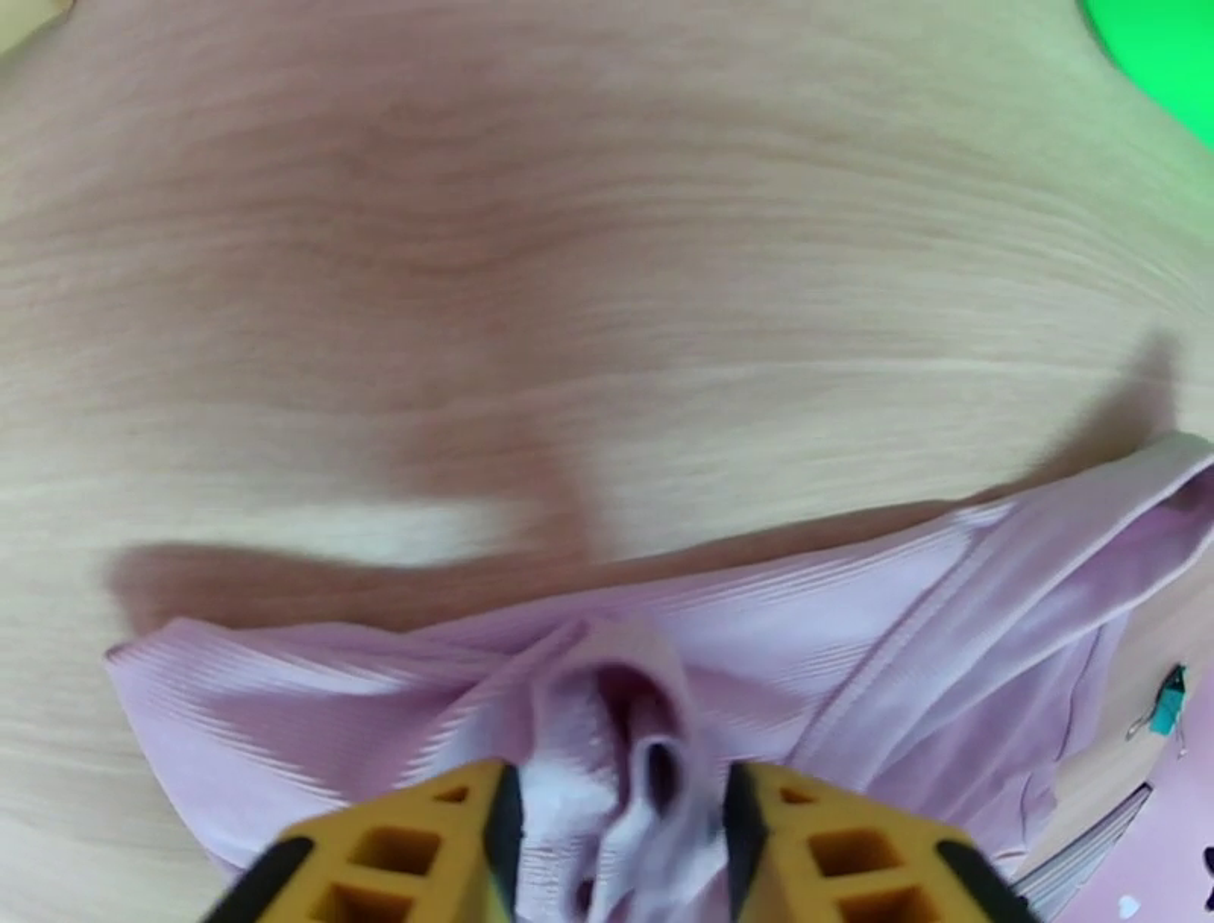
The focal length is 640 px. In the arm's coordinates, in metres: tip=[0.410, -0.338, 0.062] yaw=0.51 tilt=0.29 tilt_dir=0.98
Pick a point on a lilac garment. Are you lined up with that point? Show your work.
Lilac garment: pixel (920, 668)
Going straight down, the gripper lands at: (591, 683)
Error right in the picture ≈ 0.090 m
Error up in the picture ≈ -0.023 m (as if seen from straight overhead; perspective puts the point's pixel above the landing spot)
Picture right, in the arm's axes = (cos(yaw), sin(yaw)) = (cos(0.51), sin(0.51)) = (0.873, 0.488)
Picture up, in the arm's axes = (-sin(yaw), cos(yaw)) = (-0.488, 0.873)
Move = error right × picture right + error up × picture up = 0.090 × (0.873, 0.488) + (-0.023) × (-0.488, 0.873) = (0.090, 0.024) m
Target = tip + move = (0.410, -0.338) + (0.090, 0.024) = (0.500, -0.314) m
Length of the move = √(0.090² + 0.024²) = 0.093 m
Lined up (within 0.02 m)? 0.093 ≥ 0.02, so no
